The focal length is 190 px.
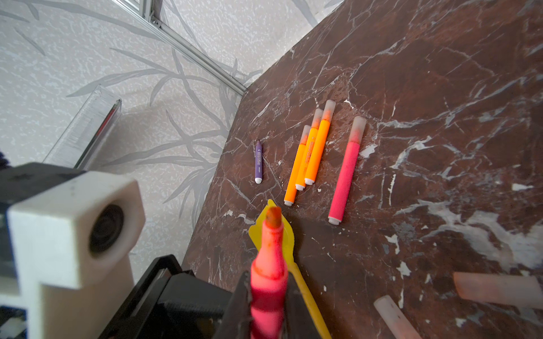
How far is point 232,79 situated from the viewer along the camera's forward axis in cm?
78.8

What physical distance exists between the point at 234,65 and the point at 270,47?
0.579ft

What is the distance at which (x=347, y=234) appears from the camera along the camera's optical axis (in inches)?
8.45

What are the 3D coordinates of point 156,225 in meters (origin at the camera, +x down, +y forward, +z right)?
(0.166, 0.627, -0.353)

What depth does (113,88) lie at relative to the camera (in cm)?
59.2

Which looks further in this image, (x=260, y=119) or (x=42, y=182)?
(x=260, y=119)

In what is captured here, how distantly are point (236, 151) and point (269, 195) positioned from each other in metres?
0.27

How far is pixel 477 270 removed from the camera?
133 millimetres

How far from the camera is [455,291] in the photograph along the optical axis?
0.447 ft

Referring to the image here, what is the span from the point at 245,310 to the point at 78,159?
23.33 inches

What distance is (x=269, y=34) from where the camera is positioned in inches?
22.98

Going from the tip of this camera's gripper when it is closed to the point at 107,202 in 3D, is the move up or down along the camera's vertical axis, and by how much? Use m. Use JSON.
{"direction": "up", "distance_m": 0.040}

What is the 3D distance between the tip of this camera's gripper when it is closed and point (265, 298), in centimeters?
2.1

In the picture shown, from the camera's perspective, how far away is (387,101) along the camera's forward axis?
0.24 metres

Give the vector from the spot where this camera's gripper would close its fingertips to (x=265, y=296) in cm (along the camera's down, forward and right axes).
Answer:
(-0.5, -2.1, 0.1)

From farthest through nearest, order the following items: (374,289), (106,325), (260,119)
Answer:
(260,119)
(374,289)
(106,325)

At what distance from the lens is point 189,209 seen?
68.9 cm

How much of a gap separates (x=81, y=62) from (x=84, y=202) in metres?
0.74

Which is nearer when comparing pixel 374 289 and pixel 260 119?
pixel 374 289

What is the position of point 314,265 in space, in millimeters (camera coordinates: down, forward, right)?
(108, 233, 61)

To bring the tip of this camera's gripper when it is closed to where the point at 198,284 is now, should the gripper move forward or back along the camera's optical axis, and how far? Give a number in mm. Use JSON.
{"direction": "forward", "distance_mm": 20}

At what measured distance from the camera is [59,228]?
57 mm

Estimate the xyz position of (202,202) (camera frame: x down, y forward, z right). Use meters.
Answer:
(0.112, 0.716, -0.232)

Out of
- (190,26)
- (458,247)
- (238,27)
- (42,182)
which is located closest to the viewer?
(42,182)

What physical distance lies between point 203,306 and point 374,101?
0.28 meters

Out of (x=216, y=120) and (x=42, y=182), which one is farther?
(x=216, y=120)

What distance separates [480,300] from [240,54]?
0.76m
